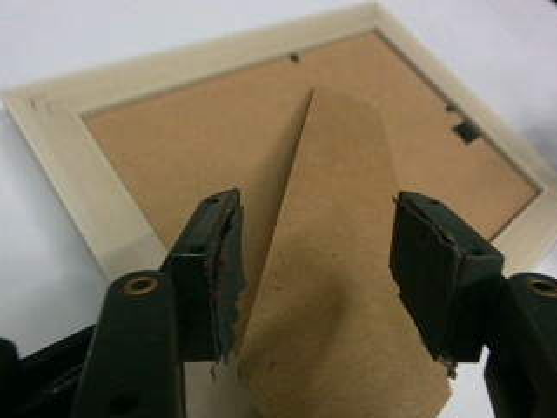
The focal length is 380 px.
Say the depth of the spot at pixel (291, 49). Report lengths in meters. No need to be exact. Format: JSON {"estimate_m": 0.23}
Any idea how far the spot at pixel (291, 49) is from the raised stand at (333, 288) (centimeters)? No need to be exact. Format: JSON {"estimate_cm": 17}
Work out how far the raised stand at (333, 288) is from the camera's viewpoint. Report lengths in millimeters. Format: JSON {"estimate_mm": 105}
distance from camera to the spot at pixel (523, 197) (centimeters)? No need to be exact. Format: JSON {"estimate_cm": 22}
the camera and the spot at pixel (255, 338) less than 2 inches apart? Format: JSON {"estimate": false}
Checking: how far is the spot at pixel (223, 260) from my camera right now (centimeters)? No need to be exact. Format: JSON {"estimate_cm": 8}
